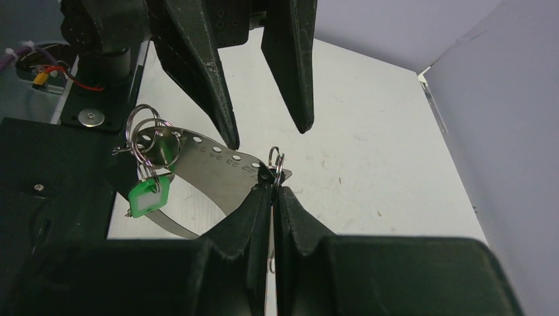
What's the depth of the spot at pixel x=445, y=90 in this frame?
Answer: ~0.797 m
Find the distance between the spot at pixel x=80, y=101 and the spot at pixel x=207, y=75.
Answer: ~0.343 m
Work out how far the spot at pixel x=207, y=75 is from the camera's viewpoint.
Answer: ~0.135 m
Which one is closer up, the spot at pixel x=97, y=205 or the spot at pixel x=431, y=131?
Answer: The spot at pixel x=97, y=205
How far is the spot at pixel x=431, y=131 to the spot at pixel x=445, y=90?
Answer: ~0.164 m
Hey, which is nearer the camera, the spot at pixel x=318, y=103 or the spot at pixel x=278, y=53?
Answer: The spot at pixel x=278, y=53
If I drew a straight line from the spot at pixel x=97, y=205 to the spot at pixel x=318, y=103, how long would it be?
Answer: ~0.430 m
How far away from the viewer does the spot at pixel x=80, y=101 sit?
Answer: ~0.383 m
